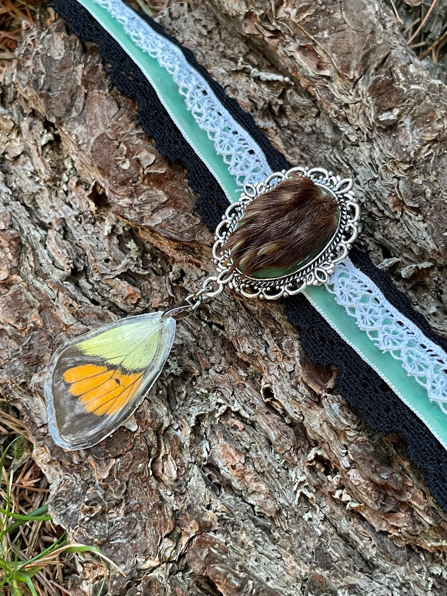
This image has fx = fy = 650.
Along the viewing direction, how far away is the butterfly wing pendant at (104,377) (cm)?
18.9 centimeters
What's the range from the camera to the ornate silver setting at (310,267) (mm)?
184 millimeters
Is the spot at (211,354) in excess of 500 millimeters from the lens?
Nope
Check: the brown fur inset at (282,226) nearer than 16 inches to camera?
Yep
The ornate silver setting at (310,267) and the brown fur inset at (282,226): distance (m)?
0.015 meters
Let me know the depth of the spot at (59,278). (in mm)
202 millimeters
